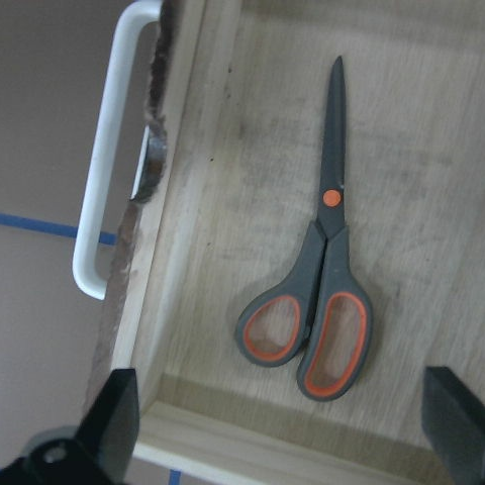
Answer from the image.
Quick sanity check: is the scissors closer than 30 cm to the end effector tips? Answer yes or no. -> Yes
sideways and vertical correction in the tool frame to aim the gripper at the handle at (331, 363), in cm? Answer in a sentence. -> It's 3.9 cm to the right and 2.2 cm down in the gripper's frame.
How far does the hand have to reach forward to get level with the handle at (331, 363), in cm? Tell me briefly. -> Estimated 10.6 cm.
